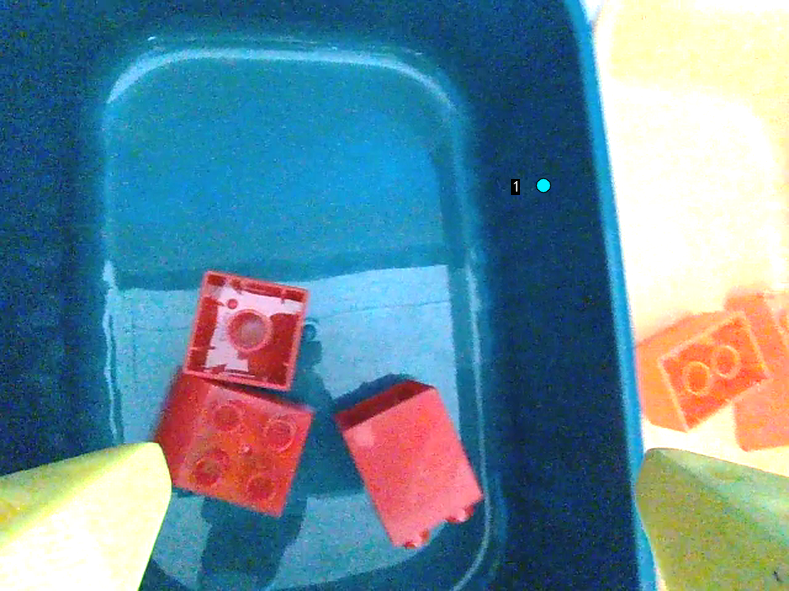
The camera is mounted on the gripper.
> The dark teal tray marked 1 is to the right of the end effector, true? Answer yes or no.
yes
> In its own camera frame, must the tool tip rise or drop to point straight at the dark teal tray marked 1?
up
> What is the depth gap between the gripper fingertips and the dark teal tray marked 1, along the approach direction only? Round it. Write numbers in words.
nine centimetres
